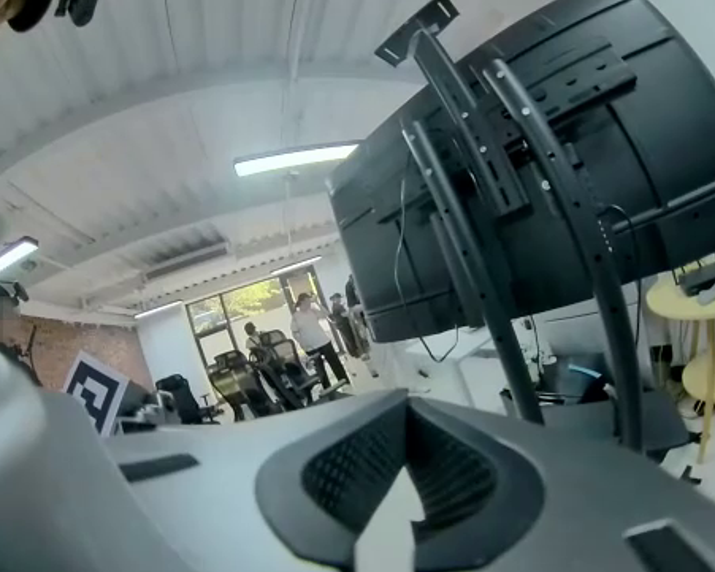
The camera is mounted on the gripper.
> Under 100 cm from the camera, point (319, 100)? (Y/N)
N
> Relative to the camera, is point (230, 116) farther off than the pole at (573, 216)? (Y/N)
Y
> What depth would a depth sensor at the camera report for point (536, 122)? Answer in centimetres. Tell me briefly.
Approximately 27.5 cm.
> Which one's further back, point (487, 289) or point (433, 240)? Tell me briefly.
Probably point (433, 240).
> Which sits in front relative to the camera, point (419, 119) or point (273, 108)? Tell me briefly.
Point (419, 119) is closer.
